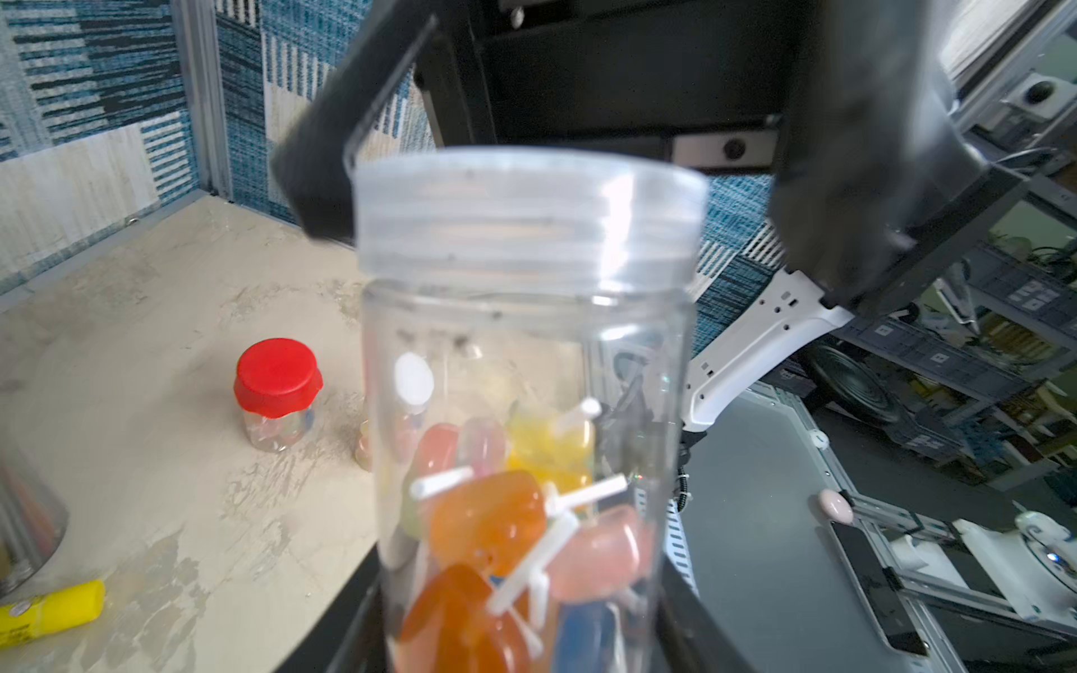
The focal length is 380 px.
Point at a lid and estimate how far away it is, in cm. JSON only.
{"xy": [278, 377], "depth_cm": 34.5}
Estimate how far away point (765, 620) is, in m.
0.472
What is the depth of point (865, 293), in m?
0.331
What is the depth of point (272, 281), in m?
0.548
